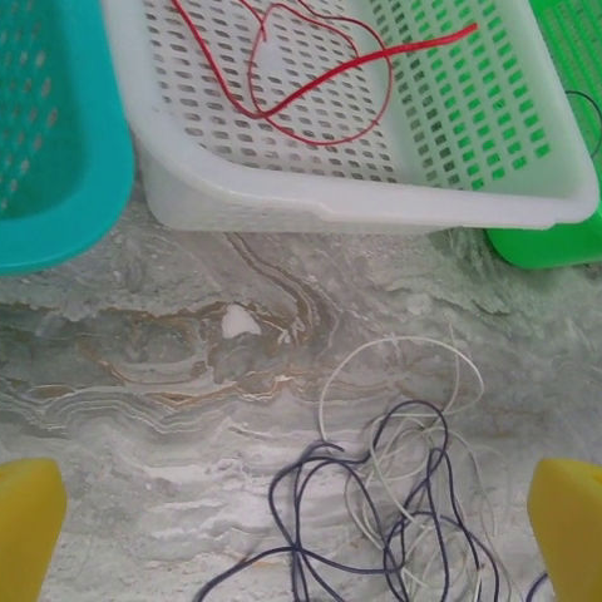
State whether the teal basket @ (8, 163) appears left or right of the gripper.
(A) left
(B) right
=> A
Which way must you shift to be aligned with the white basket @ (478, 147): left or right?
(A) left
(B) right
=> B
How much farther forward along the gripper's axis is the white basket @ (478, 147) than the fingertips?
(A) 21.7 inches
(B) 10.3 inches
=> B
Would a 3 inches advance of the TCP along its approach vector fall short of the teal basket @ (8, 163)?
(A) Yes
(B) No
=> A
